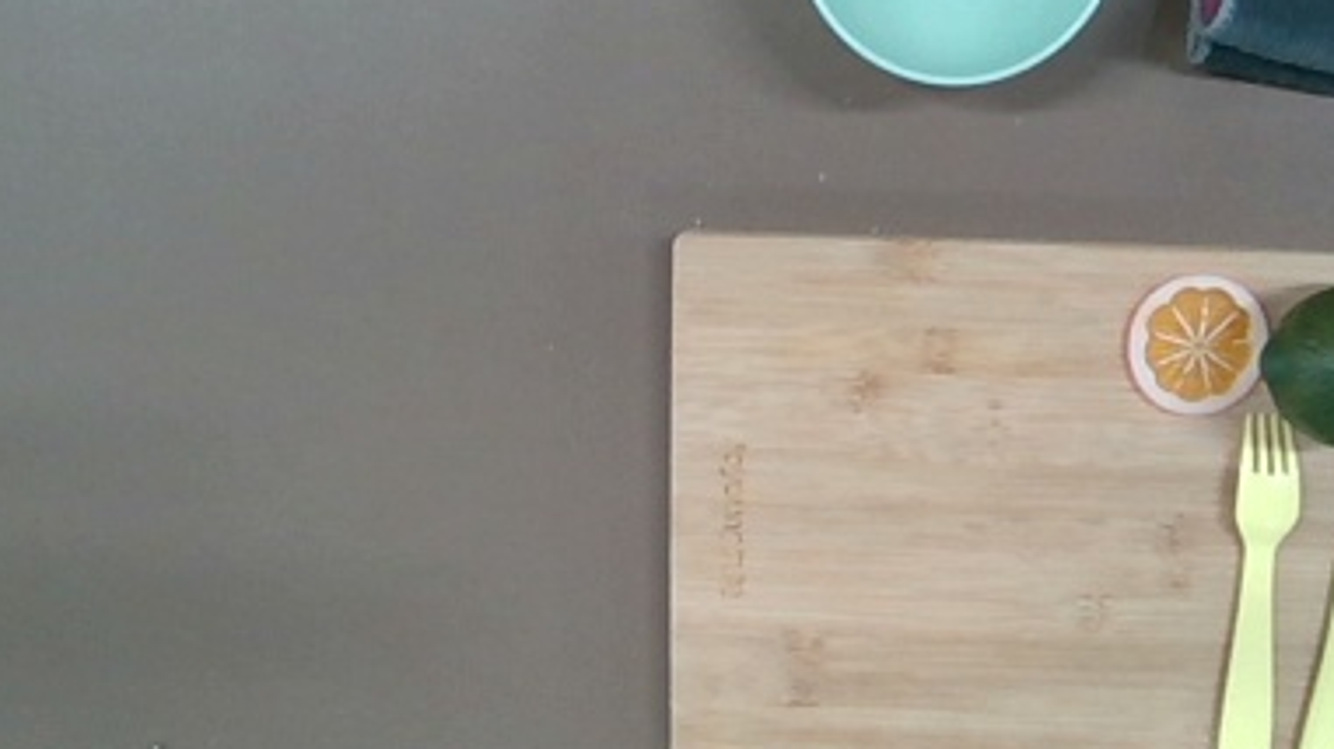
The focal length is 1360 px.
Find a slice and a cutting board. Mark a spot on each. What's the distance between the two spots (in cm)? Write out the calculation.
Slice: pixel (1195, 334), depth ≈ 54.5 cm
Cutting board: pixel (954, 558), depth ≈ 57.1 cm
Offset in the image plane ≈ 13.3 cm
Depth offset = 57.1 - 54.5 = 2.6 cm
Straight-line distance = √(offset in the image plane² + depth offset²) = √(13.3² + 2.6²) = 13.6 cm
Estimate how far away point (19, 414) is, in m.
0.590
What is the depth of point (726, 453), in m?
0.566
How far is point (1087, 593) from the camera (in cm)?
57.2
